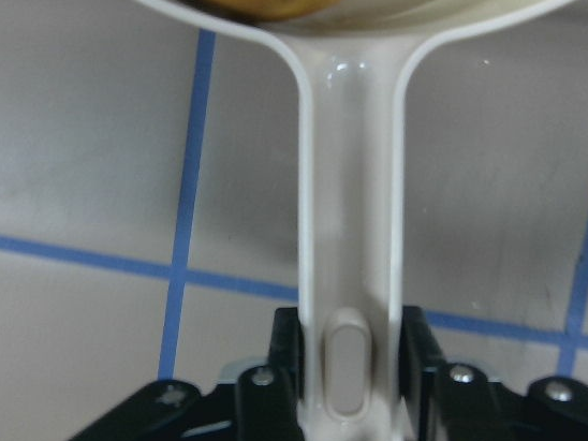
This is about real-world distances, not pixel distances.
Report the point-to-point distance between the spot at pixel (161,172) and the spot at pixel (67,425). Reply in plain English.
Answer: They're about 177 mm apart.
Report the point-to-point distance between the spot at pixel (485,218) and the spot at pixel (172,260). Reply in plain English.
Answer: They're about 189 mm apart.
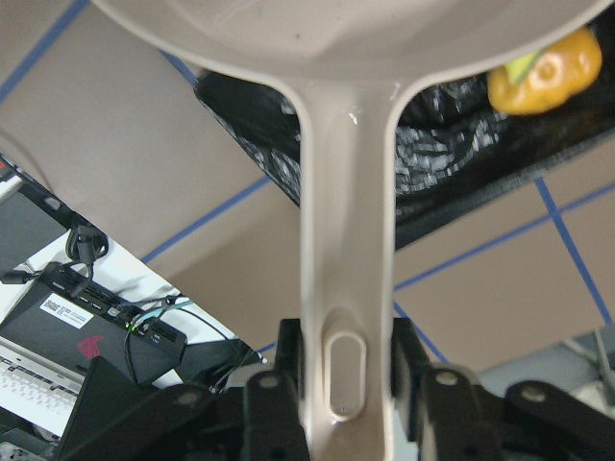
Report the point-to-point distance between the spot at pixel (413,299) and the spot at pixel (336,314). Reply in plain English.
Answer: They're about 503 mm apart.
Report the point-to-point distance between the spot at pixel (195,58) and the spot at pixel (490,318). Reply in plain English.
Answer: They're about 614 mm apart.
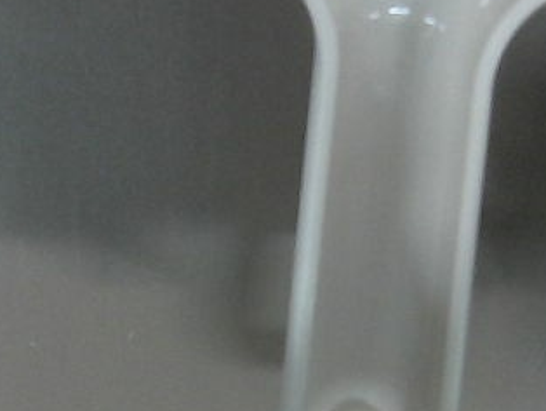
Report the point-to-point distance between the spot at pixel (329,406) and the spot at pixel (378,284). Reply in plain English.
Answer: They're about 37 mm apart.
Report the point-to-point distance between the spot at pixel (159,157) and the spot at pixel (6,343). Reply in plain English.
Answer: They're about 70 mm apart.
